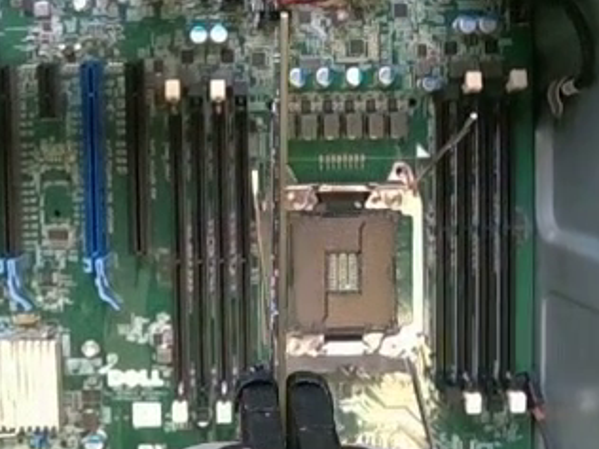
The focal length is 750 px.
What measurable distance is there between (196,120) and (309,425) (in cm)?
23.3

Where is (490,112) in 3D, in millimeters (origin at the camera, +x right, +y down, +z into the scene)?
(88, -52, 356)

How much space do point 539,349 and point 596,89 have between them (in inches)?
5.01

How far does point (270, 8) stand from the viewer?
13.58 inches

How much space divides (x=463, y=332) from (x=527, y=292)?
3.7 centimetres

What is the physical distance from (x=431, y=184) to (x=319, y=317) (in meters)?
0.082

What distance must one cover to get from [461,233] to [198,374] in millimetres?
141

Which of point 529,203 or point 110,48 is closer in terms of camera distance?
point 110,48

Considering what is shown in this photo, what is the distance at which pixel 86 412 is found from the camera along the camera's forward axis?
0.357 meters

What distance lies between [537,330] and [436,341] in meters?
0.047

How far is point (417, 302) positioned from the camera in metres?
0.366

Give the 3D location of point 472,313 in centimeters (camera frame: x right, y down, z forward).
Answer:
(8.2, 4.2, 36.8)

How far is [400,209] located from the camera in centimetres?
36.0

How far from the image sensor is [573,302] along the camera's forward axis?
334 millimetres

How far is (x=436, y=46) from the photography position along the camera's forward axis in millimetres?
356

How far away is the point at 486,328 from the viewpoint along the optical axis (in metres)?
0.366

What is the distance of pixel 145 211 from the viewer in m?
0.347

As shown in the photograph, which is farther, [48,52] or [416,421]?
[416,421]

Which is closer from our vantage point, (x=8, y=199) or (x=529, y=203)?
(x=8, y=199)

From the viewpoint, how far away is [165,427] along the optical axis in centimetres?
36.1

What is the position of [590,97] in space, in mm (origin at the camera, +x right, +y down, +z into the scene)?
(118, -52, 315)
